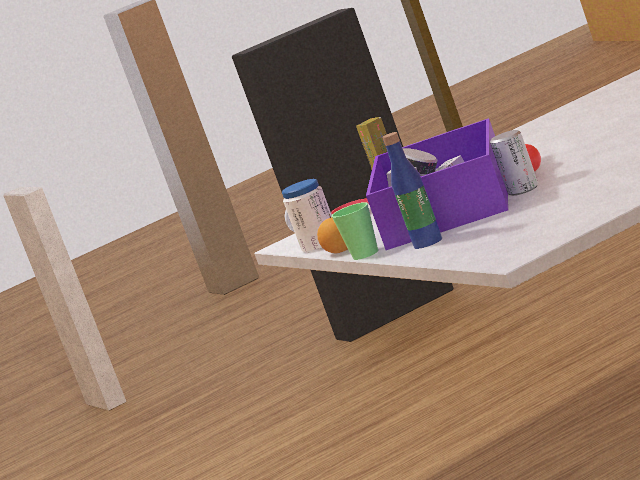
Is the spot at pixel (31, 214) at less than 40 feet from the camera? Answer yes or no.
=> Yes
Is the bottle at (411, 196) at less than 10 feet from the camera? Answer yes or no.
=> No
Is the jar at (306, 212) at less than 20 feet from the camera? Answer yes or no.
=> Yes
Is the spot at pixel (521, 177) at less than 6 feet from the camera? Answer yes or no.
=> No
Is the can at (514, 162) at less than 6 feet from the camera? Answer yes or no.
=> No
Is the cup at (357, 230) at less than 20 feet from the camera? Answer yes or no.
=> Yes
